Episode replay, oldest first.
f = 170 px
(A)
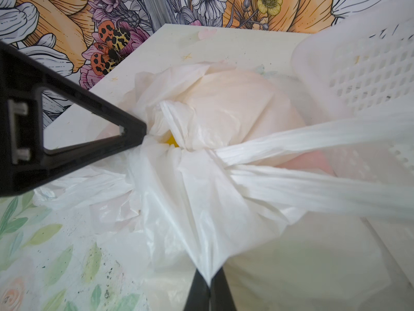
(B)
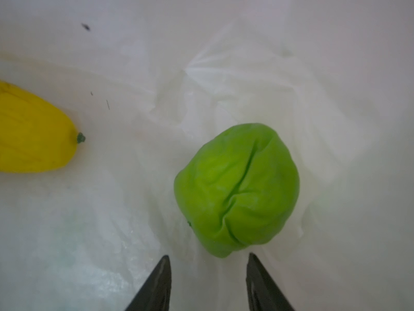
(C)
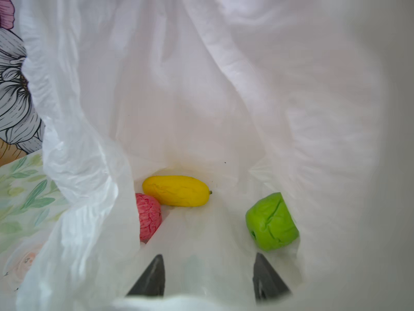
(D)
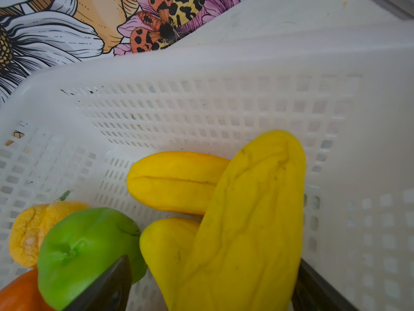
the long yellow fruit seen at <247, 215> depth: 8 cm
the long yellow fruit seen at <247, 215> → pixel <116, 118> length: 17 cm
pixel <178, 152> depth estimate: 15 cm
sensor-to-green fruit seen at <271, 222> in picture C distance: 22 cm
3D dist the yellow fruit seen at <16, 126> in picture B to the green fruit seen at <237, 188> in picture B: 13 cm
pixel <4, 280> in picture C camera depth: 25 cm
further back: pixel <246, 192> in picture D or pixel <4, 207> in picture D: Pixel <4, 207> in picture D
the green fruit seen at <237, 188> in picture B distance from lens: 10 cm
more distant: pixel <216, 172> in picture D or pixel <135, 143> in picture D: Pixel <135, 143> in picture D
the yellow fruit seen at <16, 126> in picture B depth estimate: 10 cm
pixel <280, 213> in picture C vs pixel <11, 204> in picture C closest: Pixel <280, 213> in picture C
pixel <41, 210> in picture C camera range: 33 cm
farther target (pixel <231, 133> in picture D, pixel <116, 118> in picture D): Pixel <116, 118> in picture D
